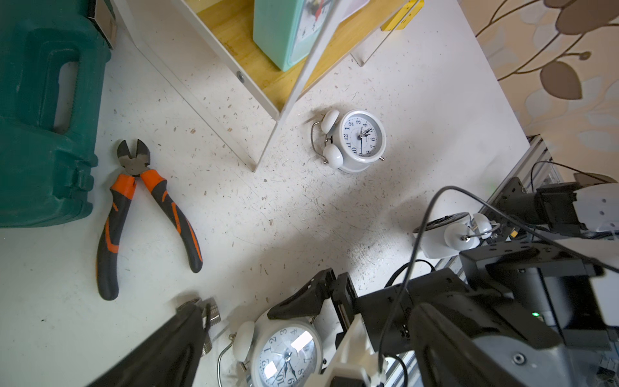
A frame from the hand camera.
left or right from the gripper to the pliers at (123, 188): Left
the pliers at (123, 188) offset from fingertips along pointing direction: 14.2 cm
